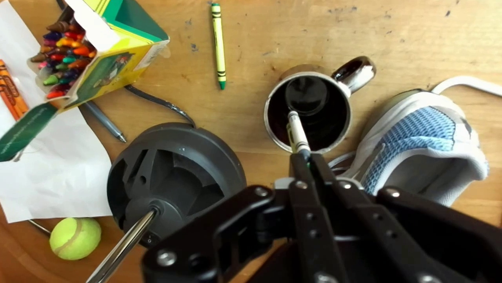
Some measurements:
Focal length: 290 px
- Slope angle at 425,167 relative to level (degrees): 33°
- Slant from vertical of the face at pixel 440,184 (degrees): 10°
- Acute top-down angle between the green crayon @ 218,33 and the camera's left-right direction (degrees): 88°
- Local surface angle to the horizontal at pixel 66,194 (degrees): 19°
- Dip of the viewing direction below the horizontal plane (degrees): 66°
